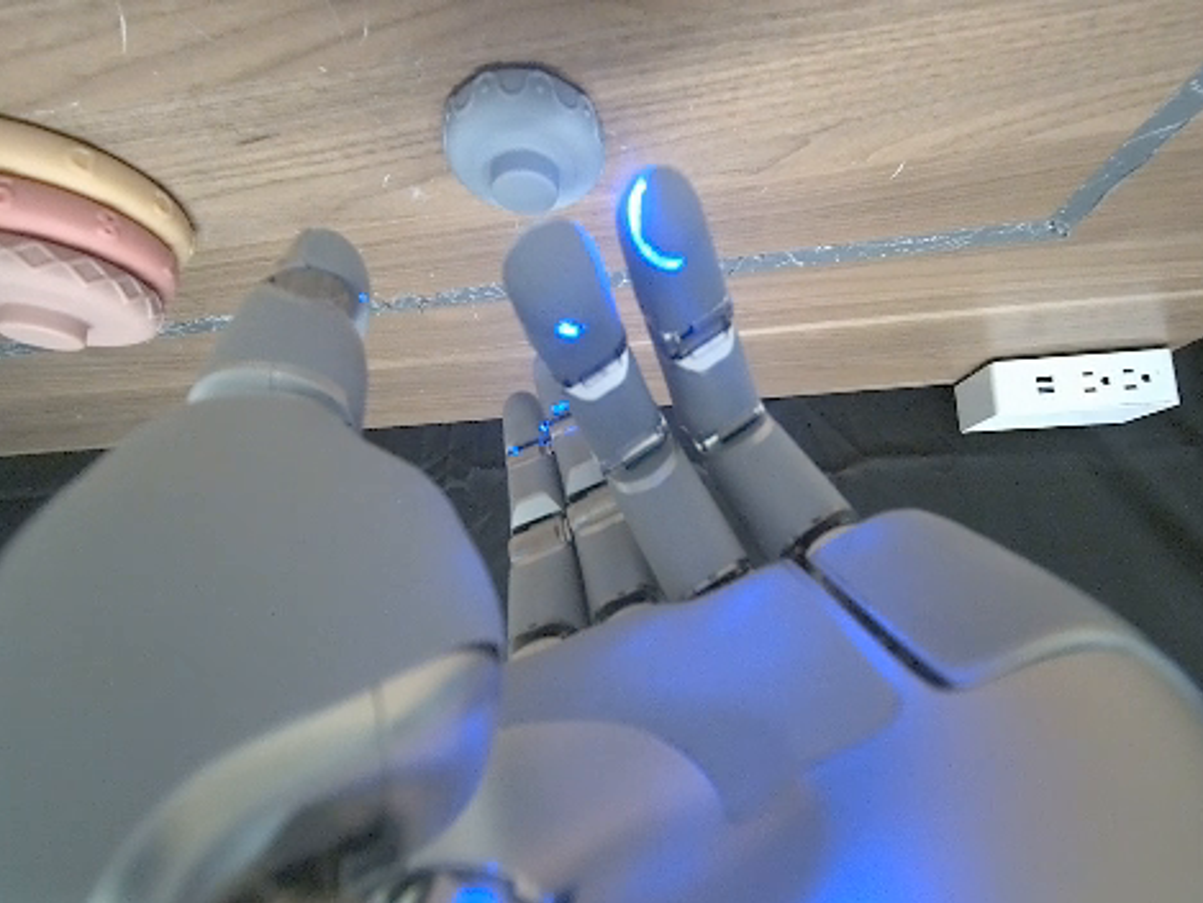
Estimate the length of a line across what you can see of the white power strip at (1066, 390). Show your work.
Real span ≈ 5.7 cm
Edge pixels: (1064, 358), (1069, 424)
Span in the image = √((1069 − 1064)² + (424 − 358)²) = 66 px
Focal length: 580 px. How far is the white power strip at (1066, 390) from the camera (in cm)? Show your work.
Depth = focal length × real span ÷ span in the image = 580 × 5.7 ÷ 66 = 50.1 cm
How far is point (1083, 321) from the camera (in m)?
0.418
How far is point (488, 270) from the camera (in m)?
0.322
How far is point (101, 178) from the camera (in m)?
0.221
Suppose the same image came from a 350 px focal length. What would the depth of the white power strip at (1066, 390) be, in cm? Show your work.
Depth = focal length × real span ÷ span in the image = 350 × 5.7 ÷ 66 = 30.2 cm
